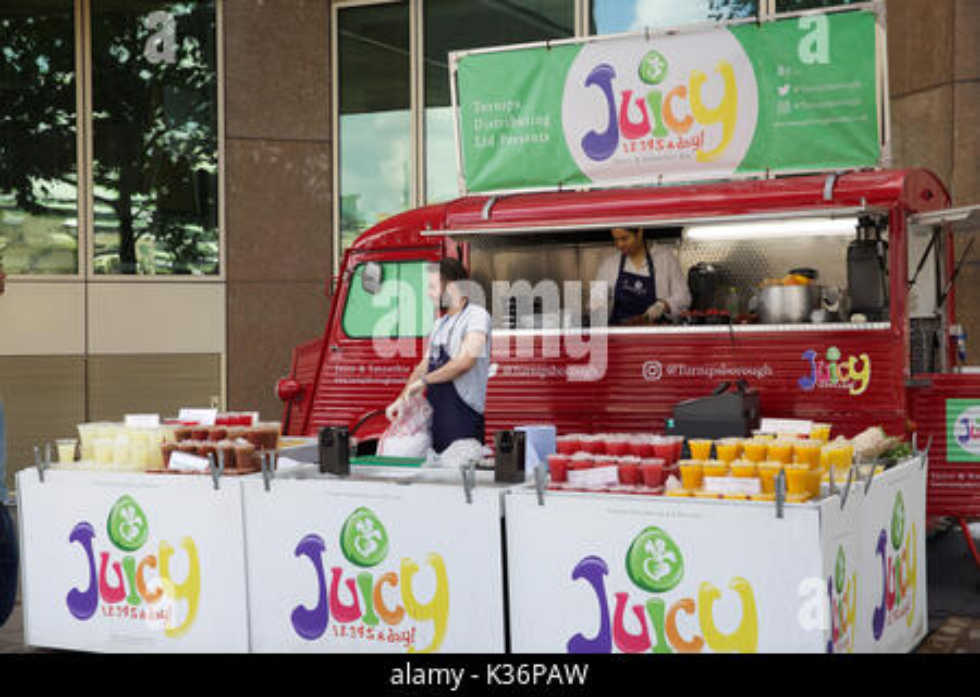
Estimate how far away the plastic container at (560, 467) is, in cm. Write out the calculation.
Edges: (559, 454), (559, 483)
Actual size ≈ 10.9 cm
Size in pixels = 483 − 454 = 29 px
Focal length ≈ 1140 px
Distance = focal length × actual size ÷ size in pixels = 1140 × 10.9 ÷ 29 = 428.5 cm
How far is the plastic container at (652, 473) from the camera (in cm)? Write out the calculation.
Edges: (653, 458), (653, 488)
Actual size ≈ 11.0 cm
Size in pixels = 488 − 458 = 30 px
Distance = focal length × actual size ÷ size in pixels = 1140 × 11.0 ÷ 30 = 418.0 cm
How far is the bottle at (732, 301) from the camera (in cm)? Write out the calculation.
Edges: (733, 285), (732, 322)
Actual size ≈ 24.5 cm
Size in pixels = √((733 − 732)² + (322 − 285)²) = 37 px
Distance = focal length × actual size ÷ size in pixels = 1140 × 24.5 ÷ 37 = 754.9 cm
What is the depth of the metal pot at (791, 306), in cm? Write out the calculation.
Edges: (758, 303), (814, 303)
Actual size ≈ 34.2 cm
Size in pixels = 814 − 758 = 56 px
Distance = focal length × actual size ÷ size in pixels = 1140 × 34.2 ÷ 56 = 696.2 cm
